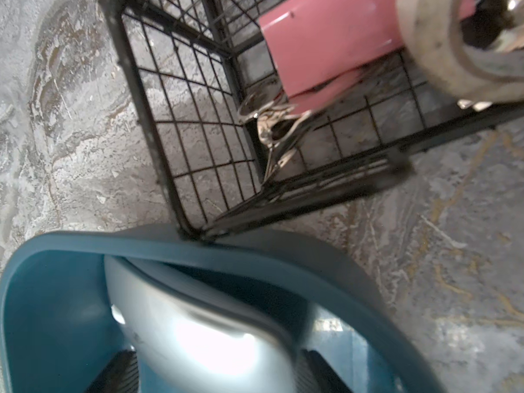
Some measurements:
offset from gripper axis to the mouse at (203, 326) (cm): left: 0.6, then up: 0.9
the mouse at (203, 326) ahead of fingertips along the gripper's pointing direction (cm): 0.7
